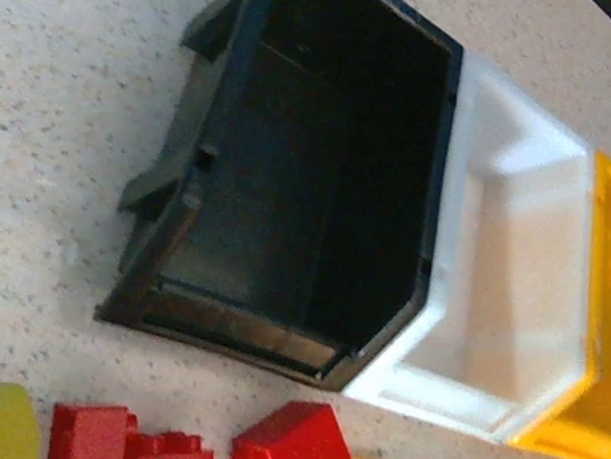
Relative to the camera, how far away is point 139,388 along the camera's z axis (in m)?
0.273

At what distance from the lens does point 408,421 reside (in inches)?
14.04

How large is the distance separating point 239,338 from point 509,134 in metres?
0.207

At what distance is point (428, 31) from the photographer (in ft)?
0.987

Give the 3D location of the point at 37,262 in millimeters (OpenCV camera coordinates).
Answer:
(-109, 13, 257)

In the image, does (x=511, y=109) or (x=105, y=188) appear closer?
(x=105, y=188)

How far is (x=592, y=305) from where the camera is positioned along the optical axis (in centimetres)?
34.2

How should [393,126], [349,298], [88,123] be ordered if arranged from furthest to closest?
[393,126] > [349,298] > [88,123]

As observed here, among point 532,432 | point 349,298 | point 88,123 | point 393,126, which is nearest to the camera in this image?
point 88,123

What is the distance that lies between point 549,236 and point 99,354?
0.257 meters

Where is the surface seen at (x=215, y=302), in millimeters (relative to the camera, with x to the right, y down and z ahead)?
(-36, 29, 252)

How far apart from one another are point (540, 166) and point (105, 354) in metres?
0.281

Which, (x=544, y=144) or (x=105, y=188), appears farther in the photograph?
(x=544, y=144)

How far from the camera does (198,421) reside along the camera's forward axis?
28.6 cm

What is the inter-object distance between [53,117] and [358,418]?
0.214m

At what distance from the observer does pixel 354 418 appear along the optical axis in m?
0.335

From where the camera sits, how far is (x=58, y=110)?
270 millimetres

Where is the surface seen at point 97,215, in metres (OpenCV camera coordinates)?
(-0.090, -0.006, 0.274)

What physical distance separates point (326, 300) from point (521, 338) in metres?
0.125

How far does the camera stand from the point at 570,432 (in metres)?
0.370

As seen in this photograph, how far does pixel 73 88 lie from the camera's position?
27.6 cm

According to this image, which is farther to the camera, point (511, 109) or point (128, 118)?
point (511, 109)

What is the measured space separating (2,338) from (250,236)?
0.119 meters
